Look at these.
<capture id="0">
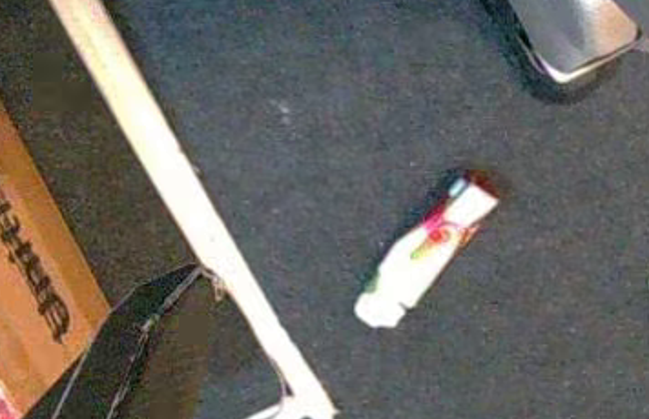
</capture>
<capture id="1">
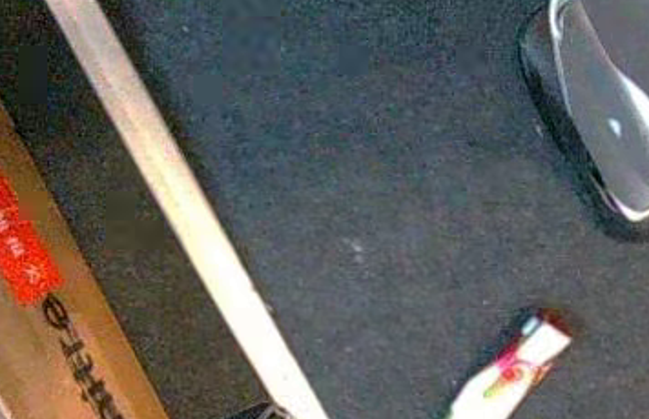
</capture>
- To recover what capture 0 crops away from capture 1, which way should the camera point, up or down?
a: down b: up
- b: up
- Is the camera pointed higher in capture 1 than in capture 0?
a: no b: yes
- b: yes
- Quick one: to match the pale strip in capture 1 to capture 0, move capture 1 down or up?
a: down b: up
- b: up
